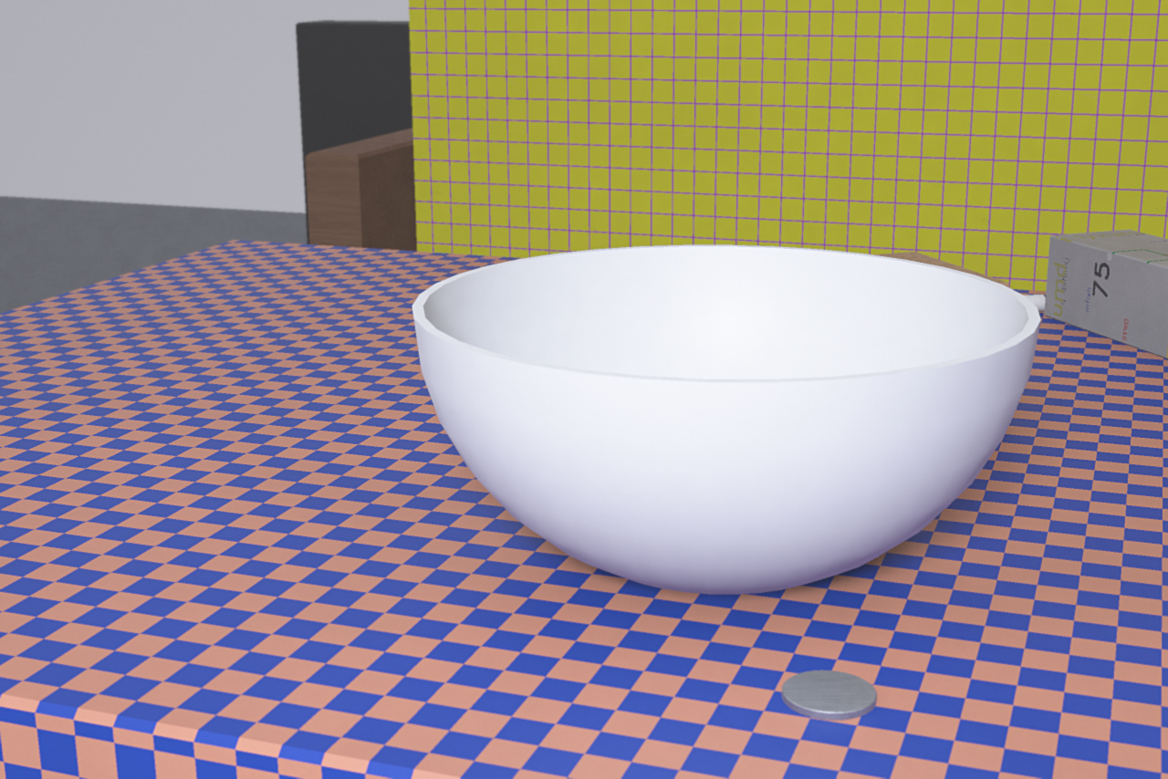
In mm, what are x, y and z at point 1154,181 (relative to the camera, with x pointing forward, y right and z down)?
(1013, 369, -134)

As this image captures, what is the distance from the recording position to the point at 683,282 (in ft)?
1.69

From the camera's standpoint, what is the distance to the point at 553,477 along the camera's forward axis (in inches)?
15.00

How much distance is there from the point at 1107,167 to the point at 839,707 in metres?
0.76

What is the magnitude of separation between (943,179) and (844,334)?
0.59 meters

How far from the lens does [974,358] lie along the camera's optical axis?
37.3 cm

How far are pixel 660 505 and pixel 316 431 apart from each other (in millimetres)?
223

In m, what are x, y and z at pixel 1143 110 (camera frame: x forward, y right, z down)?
(1.004, 0.359, -0.179)

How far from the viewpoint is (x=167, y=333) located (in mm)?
709

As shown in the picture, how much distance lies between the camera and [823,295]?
507mm

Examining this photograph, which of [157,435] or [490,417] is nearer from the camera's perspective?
[490,417]

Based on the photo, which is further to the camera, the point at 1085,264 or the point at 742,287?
the point at 1085,264

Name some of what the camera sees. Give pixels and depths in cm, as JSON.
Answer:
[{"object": "bowl", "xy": [724, 444], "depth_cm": 35.9}]

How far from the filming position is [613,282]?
51.1 centimetres

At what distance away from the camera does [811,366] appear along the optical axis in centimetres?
50.6

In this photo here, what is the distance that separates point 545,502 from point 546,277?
12.5 cm

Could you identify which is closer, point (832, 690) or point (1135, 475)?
point (832, 690)

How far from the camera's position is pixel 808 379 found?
356mm
